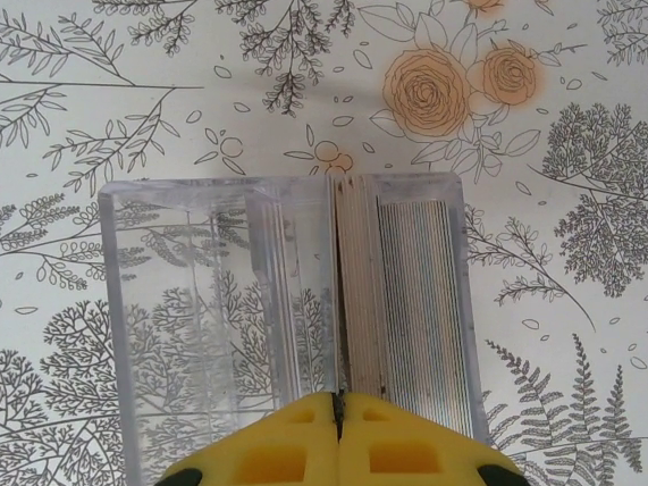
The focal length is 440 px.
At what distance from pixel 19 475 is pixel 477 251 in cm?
18.8

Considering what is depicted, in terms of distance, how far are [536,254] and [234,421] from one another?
14.5 centimetres

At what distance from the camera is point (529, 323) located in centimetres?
19.1

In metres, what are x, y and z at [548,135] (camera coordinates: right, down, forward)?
(0.103, -0.049, 0.199)

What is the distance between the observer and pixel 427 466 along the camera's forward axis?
70 millimetres

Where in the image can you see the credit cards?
(403,283)

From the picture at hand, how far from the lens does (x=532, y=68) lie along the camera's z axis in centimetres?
20.0

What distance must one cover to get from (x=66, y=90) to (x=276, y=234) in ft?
0.299

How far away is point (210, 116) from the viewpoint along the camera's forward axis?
170mm

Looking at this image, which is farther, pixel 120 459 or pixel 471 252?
pixel 471 252

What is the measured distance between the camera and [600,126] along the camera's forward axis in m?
0.205

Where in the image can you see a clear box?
(193, 316)

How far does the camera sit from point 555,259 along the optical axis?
0.643 feet

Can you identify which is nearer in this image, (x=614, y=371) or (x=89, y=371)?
(x=89, y=371)

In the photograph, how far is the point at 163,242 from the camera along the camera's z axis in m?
0.162

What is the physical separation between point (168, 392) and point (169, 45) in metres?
0.129

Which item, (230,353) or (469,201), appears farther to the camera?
(469,201)

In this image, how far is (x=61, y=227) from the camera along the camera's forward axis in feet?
0.514

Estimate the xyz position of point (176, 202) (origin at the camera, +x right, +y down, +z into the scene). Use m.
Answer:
(-0.053, -0.015, 0.161)
